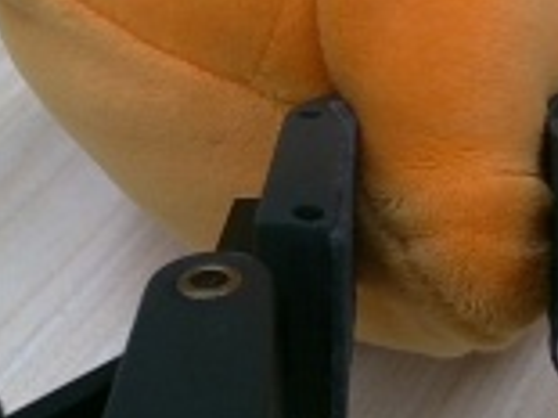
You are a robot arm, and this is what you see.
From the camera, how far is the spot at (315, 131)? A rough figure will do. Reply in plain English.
Approximately 91 millimeters.
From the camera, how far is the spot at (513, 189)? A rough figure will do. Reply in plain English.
Approximately 89 millimeters.
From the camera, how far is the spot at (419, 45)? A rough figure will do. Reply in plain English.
Approximately 89 millimeters.
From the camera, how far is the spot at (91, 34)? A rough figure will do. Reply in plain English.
Approximately 104 millimeters.
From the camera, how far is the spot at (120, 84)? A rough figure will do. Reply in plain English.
Approximately 107 millimeters.
